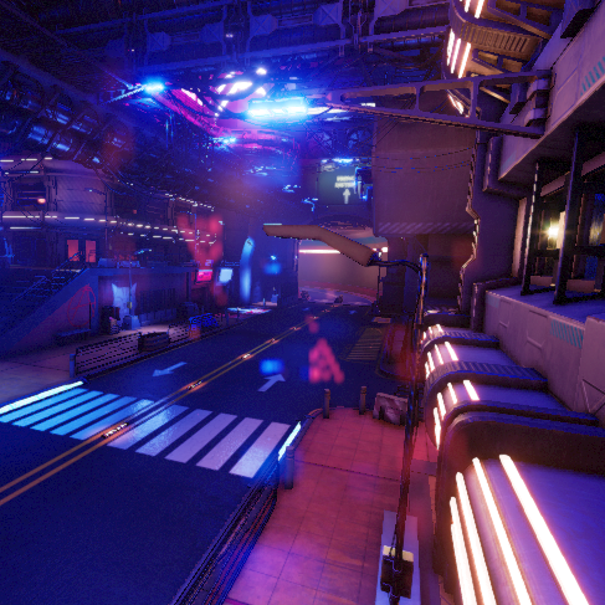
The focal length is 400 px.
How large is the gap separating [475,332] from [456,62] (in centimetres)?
414

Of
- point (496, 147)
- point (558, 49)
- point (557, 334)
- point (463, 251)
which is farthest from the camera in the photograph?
point (463, 251)

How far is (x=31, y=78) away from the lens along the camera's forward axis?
1438 cm

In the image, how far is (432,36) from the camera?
15.6 metres

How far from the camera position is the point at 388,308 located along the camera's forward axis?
167ft

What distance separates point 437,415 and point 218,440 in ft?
34.6

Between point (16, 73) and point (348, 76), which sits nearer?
point (16, 73)

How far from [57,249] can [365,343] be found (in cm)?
2727

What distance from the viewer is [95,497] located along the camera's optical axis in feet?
30.2

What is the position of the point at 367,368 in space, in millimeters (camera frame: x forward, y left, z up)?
(22847, -3575, -3764)

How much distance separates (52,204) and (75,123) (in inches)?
749

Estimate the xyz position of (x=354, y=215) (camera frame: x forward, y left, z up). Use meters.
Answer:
(52.98, -6.61, 11.32)

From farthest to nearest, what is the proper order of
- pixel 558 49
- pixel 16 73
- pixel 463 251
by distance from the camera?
pixel 463 251 > pixel 16 73 > pixel 558 49

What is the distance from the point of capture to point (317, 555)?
305 inches

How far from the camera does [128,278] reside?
29809 millimetres

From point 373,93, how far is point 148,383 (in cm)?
1658

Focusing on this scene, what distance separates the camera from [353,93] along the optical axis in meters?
4.69

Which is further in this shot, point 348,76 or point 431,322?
point 348,76

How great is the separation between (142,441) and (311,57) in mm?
16354

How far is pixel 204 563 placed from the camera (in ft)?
18.7

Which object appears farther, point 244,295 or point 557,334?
point 244,295

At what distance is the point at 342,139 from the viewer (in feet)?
176

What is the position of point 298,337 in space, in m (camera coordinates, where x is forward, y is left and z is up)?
(30.91, 0.40, -2.74)
